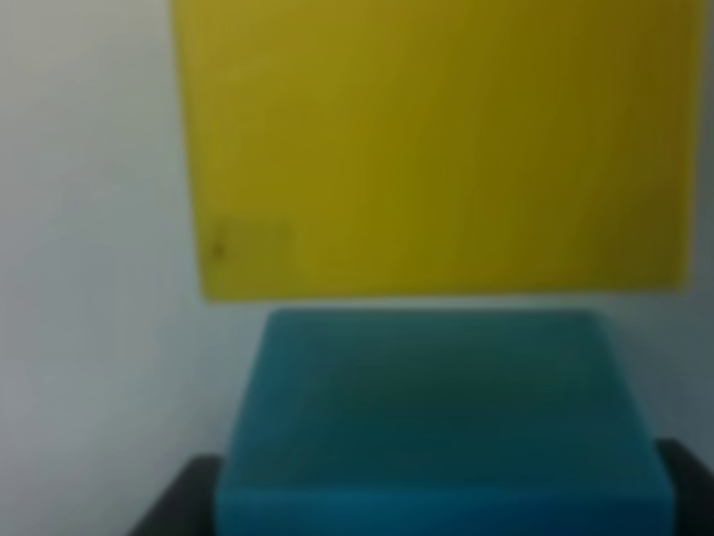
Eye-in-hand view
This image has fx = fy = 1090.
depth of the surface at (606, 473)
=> 3.9 inches
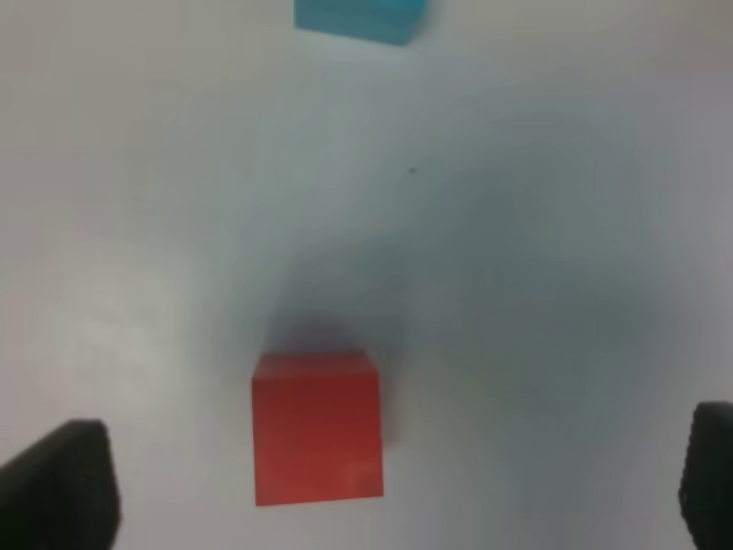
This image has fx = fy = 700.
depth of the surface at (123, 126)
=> 9.6 inches
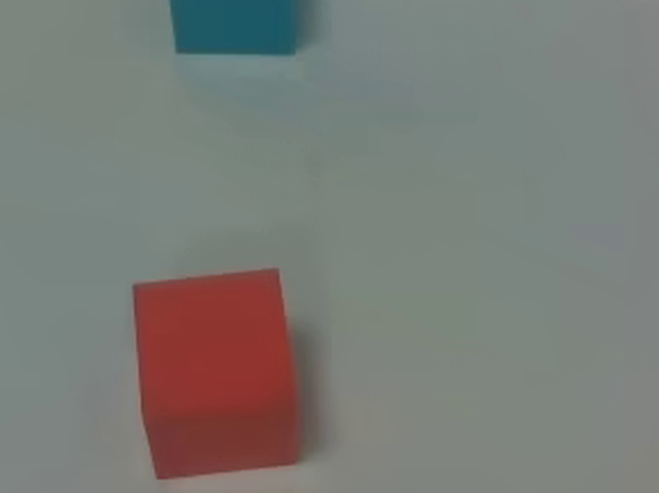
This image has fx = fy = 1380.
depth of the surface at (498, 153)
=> 18.0 inches
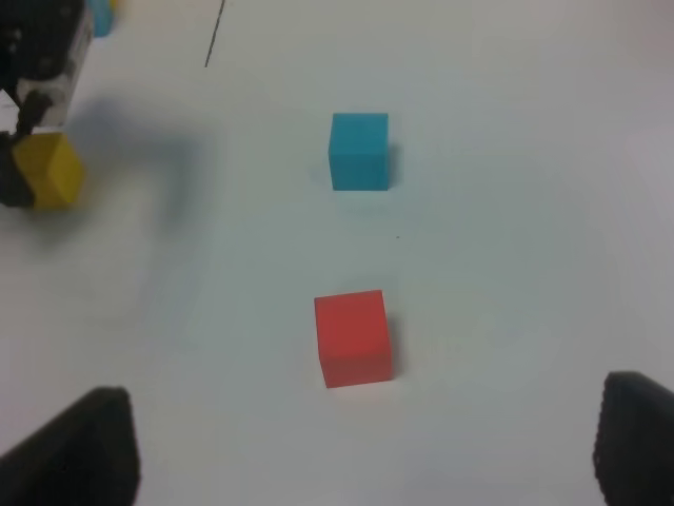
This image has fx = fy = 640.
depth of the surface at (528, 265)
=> 17.0 inches
